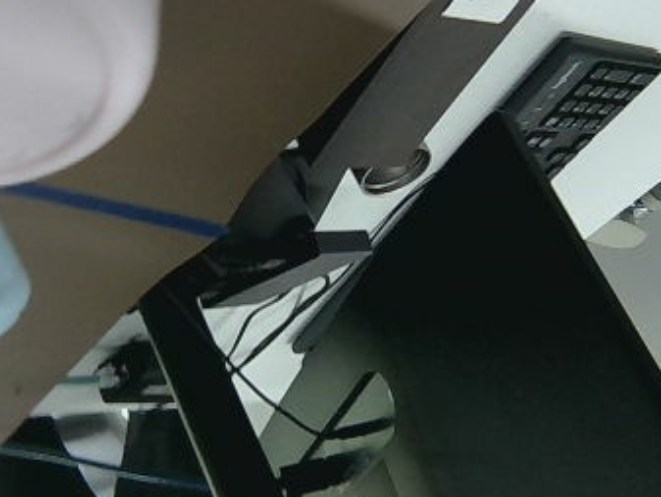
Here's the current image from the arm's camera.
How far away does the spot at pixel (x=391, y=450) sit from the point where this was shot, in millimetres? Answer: 567 millimetres
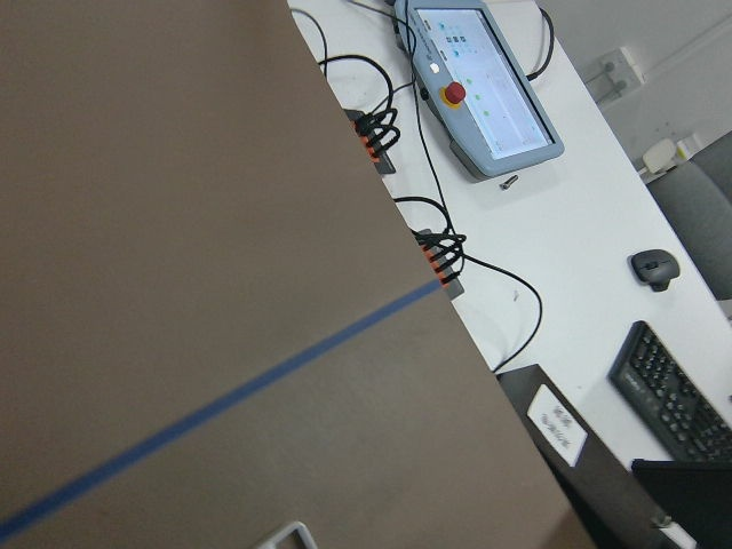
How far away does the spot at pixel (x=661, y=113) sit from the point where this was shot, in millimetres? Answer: 2088 millimetres
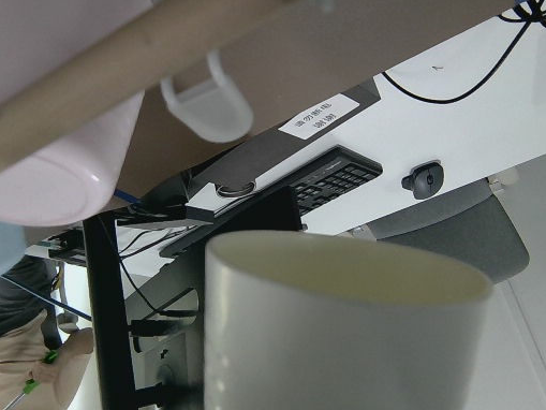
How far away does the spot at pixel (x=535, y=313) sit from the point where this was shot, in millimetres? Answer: 2031 millimetres
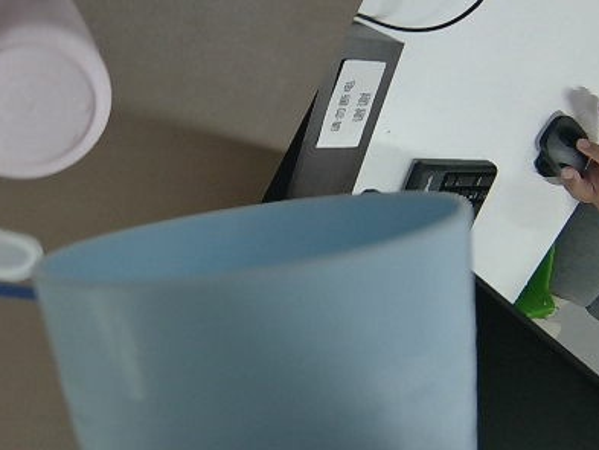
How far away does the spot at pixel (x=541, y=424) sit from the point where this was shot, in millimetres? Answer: 437 millimetres
